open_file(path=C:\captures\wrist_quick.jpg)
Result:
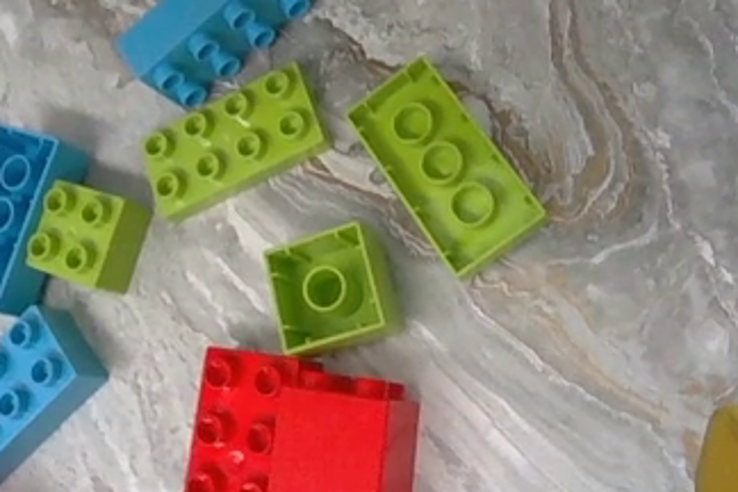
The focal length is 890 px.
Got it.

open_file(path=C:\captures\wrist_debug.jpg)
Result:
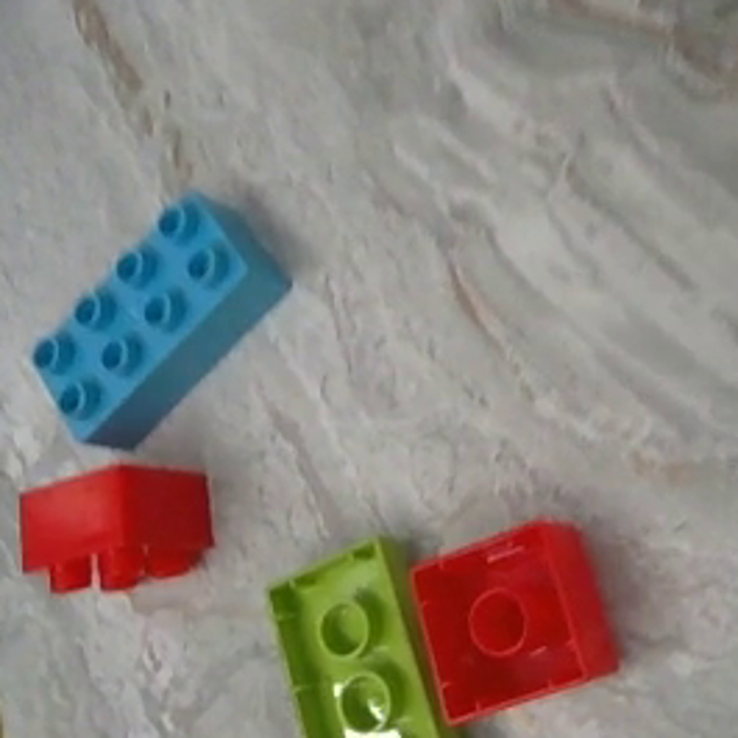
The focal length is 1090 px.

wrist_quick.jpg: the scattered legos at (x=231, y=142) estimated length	0.062 metres
